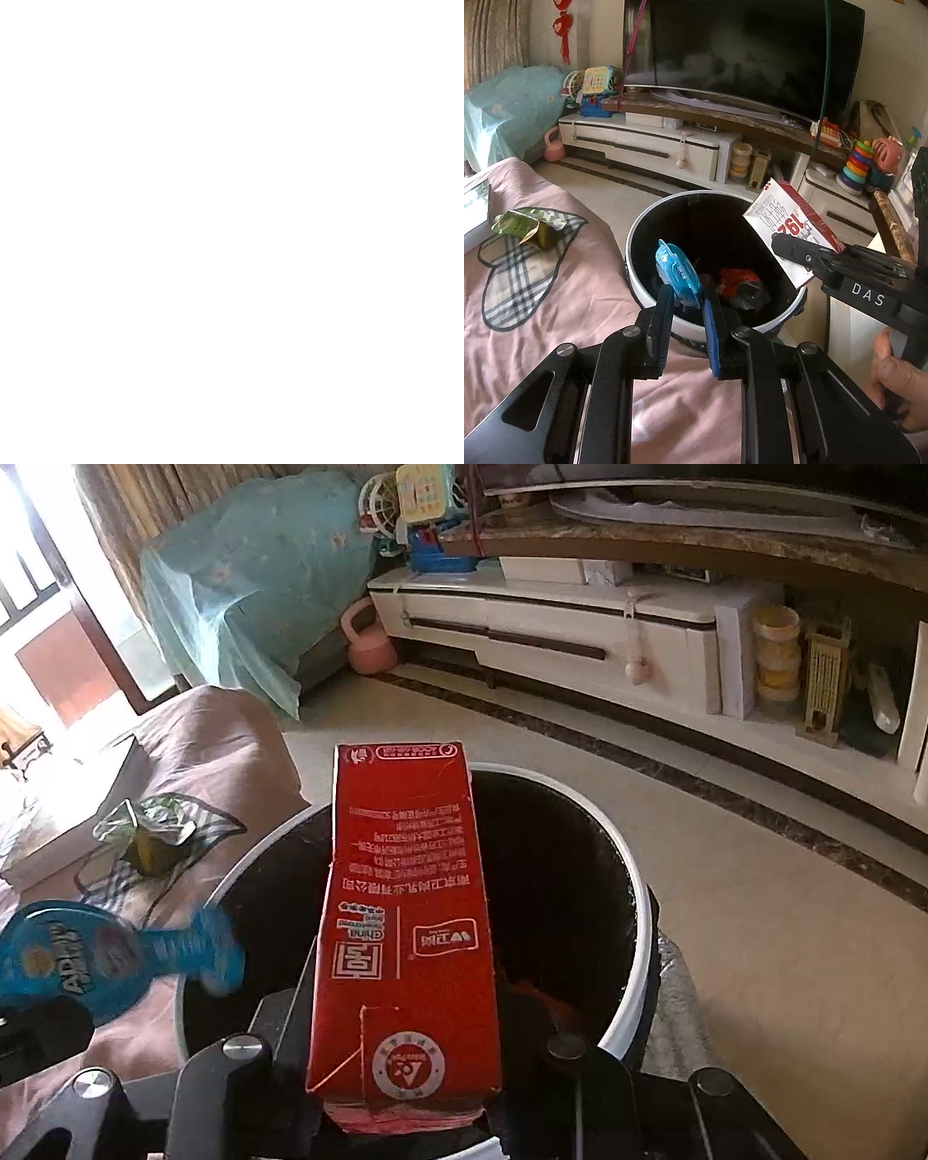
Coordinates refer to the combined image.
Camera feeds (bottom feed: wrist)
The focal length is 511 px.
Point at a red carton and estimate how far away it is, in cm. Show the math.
Pixel: (408, 940)
Edges: (318, 939), (491, 939)
Size in the image = 491 - 318 = 173 px
Real size ≈ 3.2 cm
Distance = focal length × real size / size in the image = 511 × 3.2 / 173 = 9.5 cm
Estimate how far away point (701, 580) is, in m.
0.747
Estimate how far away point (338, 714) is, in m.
1.578
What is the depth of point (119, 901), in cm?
33.9
